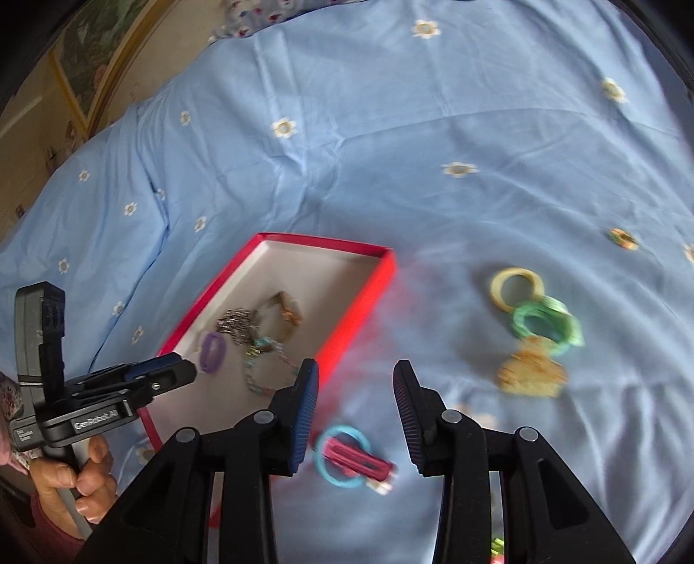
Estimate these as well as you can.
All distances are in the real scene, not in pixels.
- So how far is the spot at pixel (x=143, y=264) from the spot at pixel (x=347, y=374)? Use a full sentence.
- The spot at pixel (x=347, y=374) lies at a distance from the spot at pixel (x=143, y=264) of about 75.6 centimeters.
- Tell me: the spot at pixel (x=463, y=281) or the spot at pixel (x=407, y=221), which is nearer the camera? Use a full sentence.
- When the spot at pixel (x=463, y=281) and the spot at pixel (x=407, y=221) are compared by distance to the camera, the closer is the spot at pixel (x=463, y=281).
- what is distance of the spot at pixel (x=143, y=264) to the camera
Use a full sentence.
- The spot at pixel (x=143, y=264) has a depth from the camera of 60.8 centimeters.
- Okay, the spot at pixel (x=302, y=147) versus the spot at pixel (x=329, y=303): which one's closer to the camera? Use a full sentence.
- For the spot at pixel (x=302, y=147) versus the spot at pixel (x=329, y=303), closer to the camera is the spot at pixel (x=329, y=303).
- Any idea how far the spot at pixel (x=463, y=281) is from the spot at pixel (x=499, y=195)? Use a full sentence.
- The 3D distance between the spot at pixel (x=463, y=281) and the spot at pixel (x=499, y=195) comes to 12.3 centimeters.
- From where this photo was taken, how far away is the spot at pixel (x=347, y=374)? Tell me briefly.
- The depth of the spot at pixel (x=347, y=374) is 19.8 centimeters.
